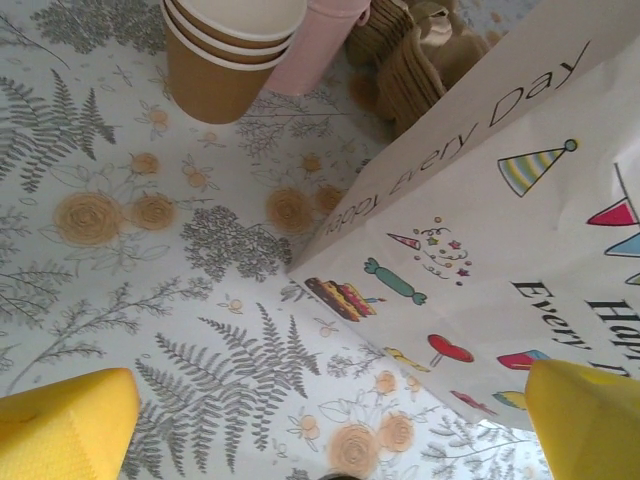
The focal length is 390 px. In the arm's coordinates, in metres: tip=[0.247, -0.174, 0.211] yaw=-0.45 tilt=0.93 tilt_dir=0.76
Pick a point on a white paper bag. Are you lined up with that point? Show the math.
White paper bag: at (478, 265)
Going straight down, the gripper lands at: (206, 398)
Error right in the image: about 0.094 m
Error up in the image: about 0.054 m
Image right, in the arm's axes = (cos(yaw), sin(yaw)) = (cos(-0.45), sin(-0.45)) = (0.900, -0.435)
Image up, in the arm's axes = (-sin(yaw), cos(yaw)) = (0.435, 0.900)
Move = error right * image right + error up * image up = 0.094 * (0.900, -0.435) + 0.054 * (0.435, 0.900) = (0.108, 0.008) m
New position = tip + move = (0.247, -0.174) + (0.108, 0.008) = (0.355, -0.166) m
Distance to move = sqrt(0.108^2 + 0.008^2) = 0.108 m
Lined up (within 0.02 m)? 0.108 >= 0.02, so no
